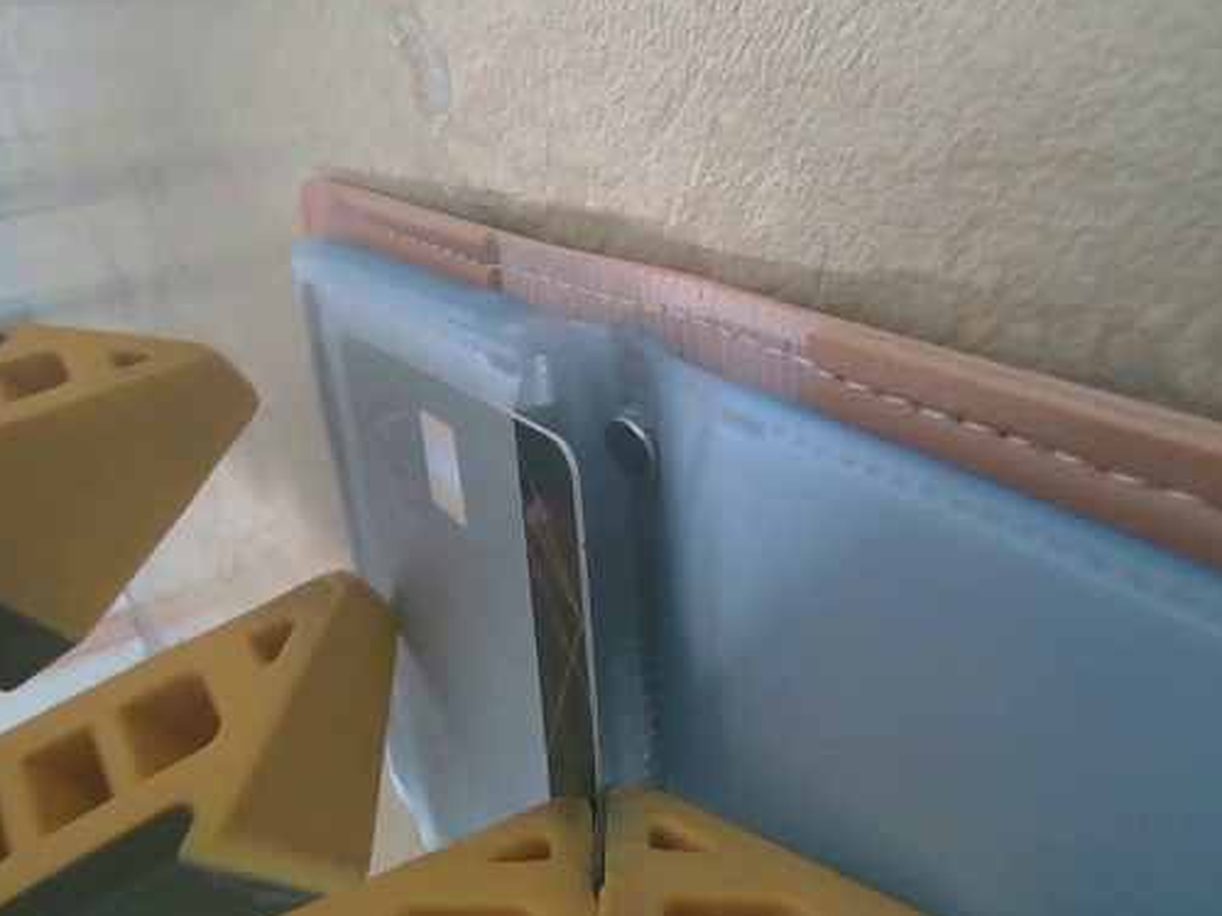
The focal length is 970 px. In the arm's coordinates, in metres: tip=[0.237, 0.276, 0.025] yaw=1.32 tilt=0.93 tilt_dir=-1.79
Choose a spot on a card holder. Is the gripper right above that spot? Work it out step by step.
Card holder: at (997, 415)
Spot straight below the gripper: (689, 793)
Gap right in the image ~ 0.023 m
Gap up in the image ~ 0.049 m
Image right, in the arm's axes = (cos(yaw), sin(yaw)) = (cos(1.32), sin(1.32)) = (0.248, 0.969)
Image up, in the arm's axes = (-sin(yaw), cos(yaw)) = (-0.969, 0.248)
Move = gap right * image right + gap up * image up = 0.023 * (0.248, 0.969) + 0.049 * (-0.969, 0.248) = (-0.042, 0.034) m
Goal = tip + move = (0.237, 0.276) + (-0.042, 0.034) = (0.195, 0.310) m
Length of the move = sqrt((-0.042)**2 + 0.034**2) = 0.054 m
Lined up (within 0.02 m)? 0.054 >= 0.02, so no
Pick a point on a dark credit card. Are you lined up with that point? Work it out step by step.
Dark credit card: at (559, 623)
Spot straight below the gripper: (689, 793)
Gap right in the image ~ -0.014 m
Gap up in the image ~ 0.016 m
Image right, in the arm's axes = (cos(yaw), sin(yaw)) = (cos(1.32), sin(1.32)) = (0.248, 0.969)
Image up, in the arm's axes = (-sin(yaw), cos(yaw)) = (-0.969, 0.248)
Move = gap right * image right + gap up * image up = -0.014 * (0.248, 0.969) + 0.016 * (-0.969, 0.248) = (-0.019, -0.010) m
Goal = tip + move = (0.237, 0.276) + (-0.019, -0.010) = (0.218, 0.266) m
Length of the move = sqrt((-0.019)**2 + (-0.010)**2) = 0.021 m
Lined up (within 0.02 m)? 0.021 >= 0.02, so no
